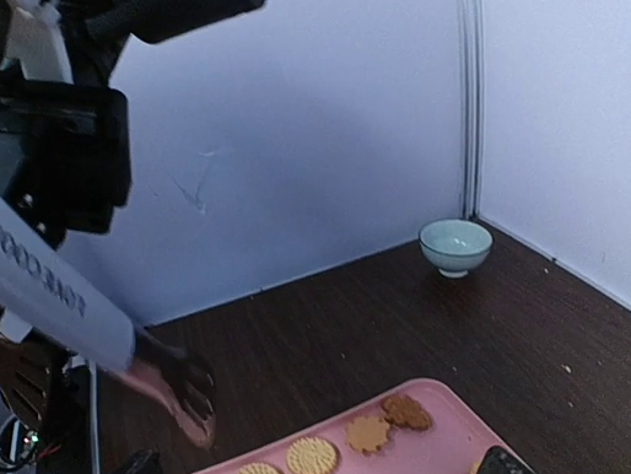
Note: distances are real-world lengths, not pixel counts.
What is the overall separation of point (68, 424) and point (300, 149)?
1.640 feet

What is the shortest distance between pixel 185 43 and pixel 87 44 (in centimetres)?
40.0

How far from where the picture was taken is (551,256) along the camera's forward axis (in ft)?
2.106

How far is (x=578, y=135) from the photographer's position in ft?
1.745

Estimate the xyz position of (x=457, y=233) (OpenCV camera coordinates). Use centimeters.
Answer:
(22.3, -0.6, 63.1)

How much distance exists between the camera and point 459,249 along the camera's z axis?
619mm

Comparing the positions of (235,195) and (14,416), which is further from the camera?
(235,195)

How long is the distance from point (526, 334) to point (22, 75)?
0.553 metres

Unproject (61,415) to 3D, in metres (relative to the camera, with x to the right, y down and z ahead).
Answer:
(-0.290, 0.202, 0.385)

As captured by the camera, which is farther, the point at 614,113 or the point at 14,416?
the point at 614,113

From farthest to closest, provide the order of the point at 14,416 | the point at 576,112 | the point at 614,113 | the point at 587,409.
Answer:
1. the point at 576,112
2. the point at 614,113
3. the point at 14,416
4. the point at 587,409

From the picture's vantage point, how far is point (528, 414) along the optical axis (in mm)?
372

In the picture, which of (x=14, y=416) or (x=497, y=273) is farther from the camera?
(x=497, y=273)

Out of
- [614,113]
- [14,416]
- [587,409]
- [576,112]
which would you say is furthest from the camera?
[576,112]

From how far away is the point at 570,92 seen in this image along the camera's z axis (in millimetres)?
523

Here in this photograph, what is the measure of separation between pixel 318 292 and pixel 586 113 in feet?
1.598

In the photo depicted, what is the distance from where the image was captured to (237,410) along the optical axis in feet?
1.409

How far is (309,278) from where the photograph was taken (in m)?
0.651

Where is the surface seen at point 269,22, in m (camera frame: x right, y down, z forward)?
(-0.064, -0.303, 0.535)

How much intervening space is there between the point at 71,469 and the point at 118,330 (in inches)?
14.72

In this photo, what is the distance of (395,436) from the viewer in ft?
1.229

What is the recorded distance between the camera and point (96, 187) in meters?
0.153

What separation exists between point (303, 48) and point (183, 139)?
0.218 meters
